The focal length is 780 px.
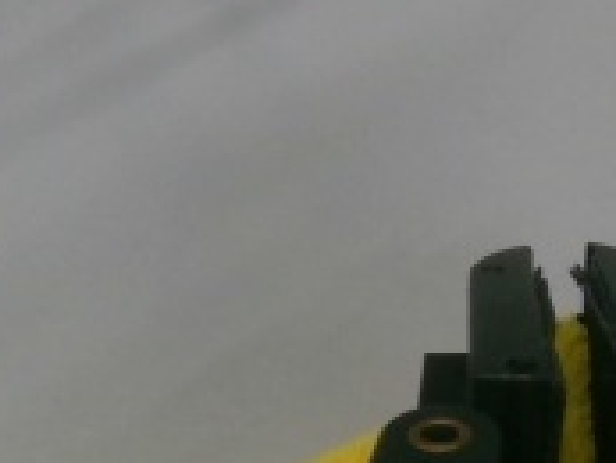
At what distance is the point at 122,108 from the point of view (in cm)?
19.8

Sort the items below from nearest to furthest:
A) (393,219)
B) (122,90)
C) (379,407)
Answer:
(379,407) < (393,219) < (122,90)

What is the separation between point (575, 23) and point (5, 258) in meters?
0.14

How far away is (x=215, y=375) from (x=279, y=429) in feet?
0.06

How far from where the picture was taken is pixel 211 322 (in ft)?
0.54

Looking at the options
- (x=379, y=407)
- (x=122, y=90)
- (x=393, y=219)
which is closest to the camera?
(x=379, y=407)

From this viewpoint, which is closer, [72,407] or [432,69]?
[72,407]

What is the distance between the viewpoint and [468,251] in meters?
0.16

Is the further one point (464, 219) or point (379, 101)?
point (379, 101)

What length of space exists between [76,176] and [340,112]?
61 millimetres

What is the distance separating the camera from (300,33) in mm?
201

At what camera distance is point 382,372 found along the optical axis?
15.2 cm

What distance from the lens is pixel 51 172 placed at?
19.2 cm

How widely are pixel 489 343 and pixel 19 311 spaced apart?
4.71 inches

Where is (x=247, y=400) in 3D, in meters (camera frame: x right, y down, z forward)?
(-0.011, 0.033, 0.154)

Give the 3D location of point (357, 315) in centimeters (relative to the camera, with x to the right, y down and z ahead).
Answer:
(1.1, 1.7, 15.9)

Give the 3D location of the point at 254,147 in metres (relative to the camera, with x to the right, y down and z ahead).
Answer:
(-0.011, -0.019, 0.186)

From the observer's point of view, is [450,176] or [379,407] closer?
[379,407]

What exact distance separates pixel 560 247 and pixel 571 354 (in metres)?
0.07

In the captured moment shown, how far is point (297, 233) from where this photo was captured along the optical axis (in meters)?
0.17

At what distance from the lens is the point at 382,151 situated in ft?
0.59

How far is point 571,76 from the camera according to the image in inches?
7.10

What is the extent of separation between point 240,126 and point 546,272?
80 millimetres
